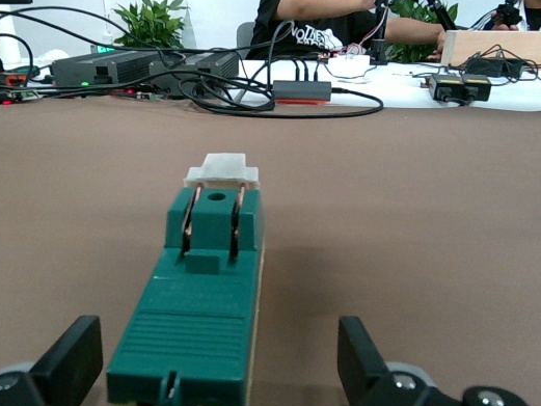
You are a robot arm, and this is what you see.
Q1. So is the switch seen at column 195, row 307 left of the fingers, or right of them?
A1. Left.

